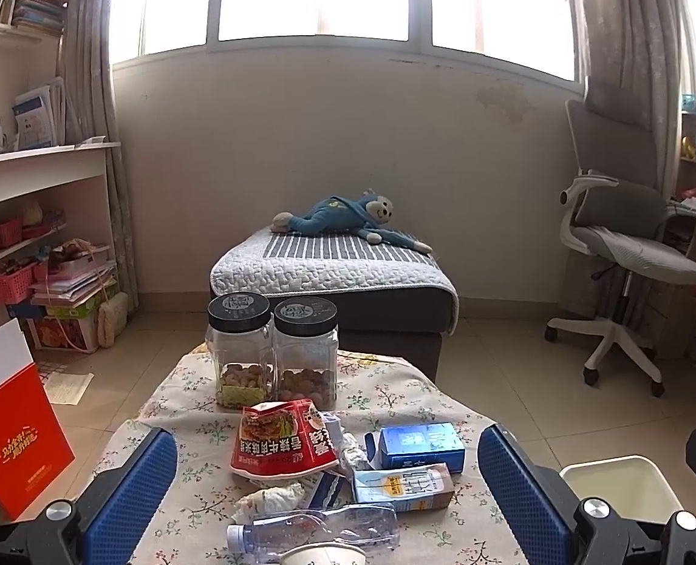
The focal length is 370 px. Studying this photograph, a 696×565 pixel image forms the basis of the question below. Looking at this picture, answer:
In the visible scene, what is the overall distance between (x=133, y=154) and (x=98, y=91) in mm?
316

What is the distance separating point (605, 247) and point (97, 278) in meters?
1.73

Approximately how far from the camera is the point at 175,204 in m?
1.33

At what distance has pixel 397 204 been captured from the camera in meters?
1.39

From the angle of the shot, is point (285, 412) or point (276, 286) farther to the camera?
point (276, 286)

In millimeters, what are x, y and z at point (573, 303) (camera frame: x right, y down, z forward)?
(1012, 63, 1460)

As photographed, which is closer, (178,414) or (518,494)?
(518,494)

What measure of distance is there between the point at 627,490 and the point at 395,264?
26.89 inches

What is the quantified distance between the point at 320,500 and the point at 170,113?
1394 mm

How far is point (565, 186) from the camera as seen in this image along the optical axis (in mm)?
1368

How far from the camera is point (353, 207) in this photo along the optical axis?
111.2cm

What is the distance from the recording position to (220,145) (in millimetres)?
1275

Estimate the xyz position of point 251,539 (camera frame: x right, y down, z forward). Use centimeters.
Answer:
(-9.4, 25.2, 29.9)

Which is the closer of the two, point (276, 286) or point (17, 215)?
point (276, 286)

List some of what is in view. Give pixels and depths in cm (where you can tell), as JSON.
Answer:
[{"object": "clear plastic bottle", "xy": [317, 530]}, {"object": "blue carton", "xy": [421, 445], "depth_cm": 43.7}, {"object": "low bed", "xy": [336, 284], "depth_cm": 80.8}, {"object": "beige carton", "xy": [406, 488], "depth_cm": 38.0}, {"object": "red snack bag", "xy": [284, 436], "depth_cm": 38.4}, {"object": "crumpled tissue", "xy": [272, 500], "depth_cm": 33.9}]

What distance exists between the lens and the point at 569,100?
118.1 centimetres

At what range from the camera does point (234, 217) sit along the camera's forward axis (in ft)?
4.49

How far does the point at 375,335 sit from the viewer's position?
0.85m
